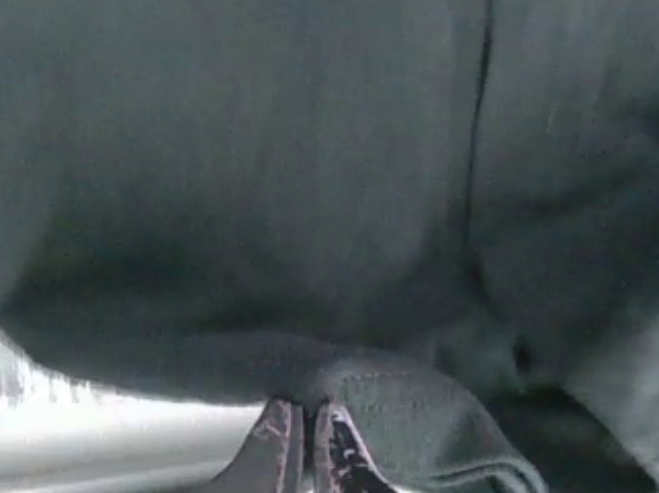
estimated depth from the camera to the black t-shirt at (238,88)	21.0 centimeters.
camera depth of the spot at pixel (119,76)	19.6 centimeters.
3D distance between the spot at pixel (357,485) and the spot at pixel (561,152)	19.3 centimeters.
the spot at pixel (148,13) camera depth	19.4 centimeters.
